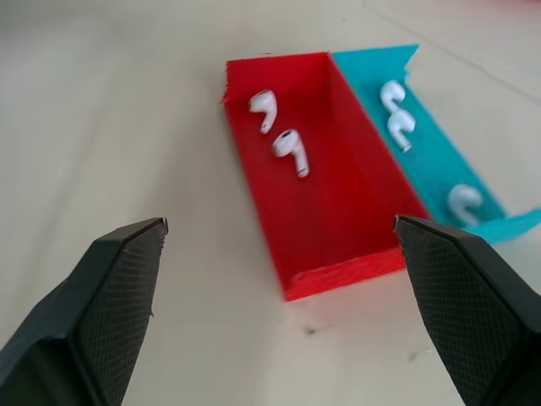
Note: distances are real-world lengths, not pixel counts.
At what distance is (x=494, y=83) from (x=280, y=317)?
1.053 feet

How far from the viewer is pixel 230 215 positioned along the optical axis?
8.59 inches

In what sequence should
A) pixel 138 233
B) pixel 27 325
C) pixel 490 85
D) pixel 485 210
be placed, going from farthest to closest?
pixel 490 85, pixel 485 210, pixel 138 233, pixel 27 325

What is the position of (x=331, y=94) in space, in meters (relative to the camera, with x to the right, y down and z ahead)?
(0.053, -0.086, 0.265)

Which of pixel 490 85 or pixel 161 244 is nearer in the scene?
pixel 161 244

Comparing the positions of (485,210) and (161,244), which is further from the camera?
(485,210)

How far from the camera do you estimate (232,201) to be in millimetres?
224

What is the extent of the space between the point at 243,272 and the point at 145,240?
11.6 cm

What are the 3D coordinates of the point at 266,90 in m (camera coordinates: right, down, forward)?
(0.001, -0.089, 0.264)

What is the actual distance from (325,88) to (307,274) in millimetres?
175

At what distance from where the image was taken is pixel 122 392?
7.1cm

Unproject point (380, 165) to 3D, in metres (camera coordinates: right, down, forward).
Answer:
(0.075, -0.024, 0.217)

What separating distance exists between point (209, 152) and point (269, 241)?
0.289 feet

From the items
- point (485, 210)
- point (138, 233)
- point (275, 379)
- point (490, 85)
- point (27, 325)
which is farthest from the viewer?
point (490, 85)

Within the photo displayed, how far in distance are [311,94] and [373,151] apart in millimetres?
87

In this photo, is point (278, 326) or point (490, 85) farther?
point (490, 85)

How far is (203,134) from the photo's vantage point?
0.26 metres

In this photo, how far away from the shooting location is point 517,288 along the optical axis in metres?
0.06

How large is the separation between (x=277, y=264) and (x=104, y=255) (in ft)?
0.44

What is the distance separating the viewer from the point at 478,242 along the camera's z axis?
73 millimetres

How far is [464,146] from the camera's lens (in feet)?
0.89

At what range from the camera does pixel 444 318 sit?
7.7 centimetres

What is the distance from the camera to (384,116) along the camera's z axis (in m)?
0.28
